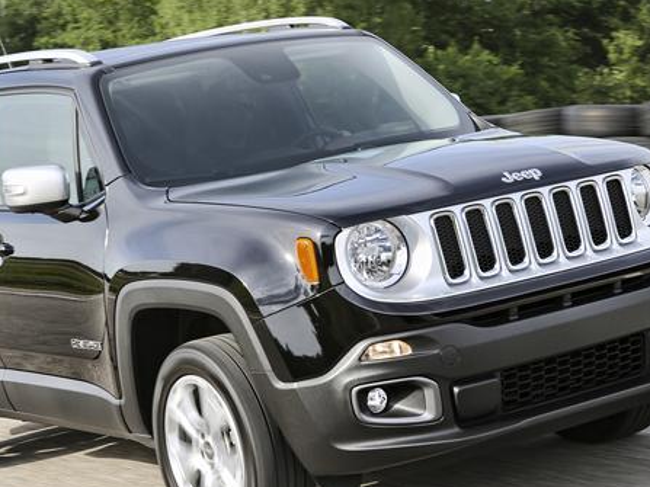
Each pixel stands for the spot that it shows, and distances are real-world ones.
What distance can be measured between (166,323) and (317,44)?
165cm

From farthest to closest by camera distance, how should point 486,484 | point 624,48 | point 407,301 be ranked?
point 624,48, point 486,484, point 407,301

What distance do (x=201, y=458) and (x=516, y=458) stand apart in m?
1.34

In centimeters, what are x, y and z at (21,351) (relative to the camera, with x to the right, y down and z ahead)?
(-121, 43, 595)

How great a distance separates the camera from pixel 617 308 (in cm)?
482

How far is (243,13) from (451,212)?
55.6m

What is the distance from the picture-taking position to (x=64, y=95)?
583cm

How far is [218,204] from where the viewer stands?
495 cm

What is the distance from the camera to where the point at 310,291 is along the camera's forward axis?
14.8 feet

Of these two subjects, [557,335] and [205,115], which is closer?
[557,335]

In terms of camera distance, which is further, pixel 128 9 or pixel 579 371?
pixel 128 9

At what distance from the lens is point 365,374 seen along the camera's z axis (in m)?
4.45

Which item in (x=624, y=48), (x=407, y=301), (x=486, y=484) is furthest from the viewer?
(x=624, y=48)

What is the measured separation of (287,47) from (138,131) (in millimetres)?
904

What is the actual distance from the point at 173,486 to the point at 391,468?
83 centimetres

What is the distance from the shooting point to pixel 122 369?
5.31 meters

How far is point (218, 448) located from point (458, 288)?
3.20 ft

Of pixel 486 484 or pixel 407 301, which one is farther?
pixel 486 484

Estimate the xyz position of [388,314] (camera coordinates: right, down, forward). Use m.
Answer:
(0.19, 0.21, 4.45)

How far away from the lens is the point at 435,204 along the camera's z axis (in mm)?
4590

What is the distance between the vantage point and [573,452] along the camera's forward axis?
5.70 meters

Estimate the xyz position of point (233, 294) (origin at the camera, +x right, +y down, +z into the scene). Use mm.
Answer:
(-288, 160, 4703)

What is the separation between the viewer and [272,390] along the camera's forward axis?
181 inches
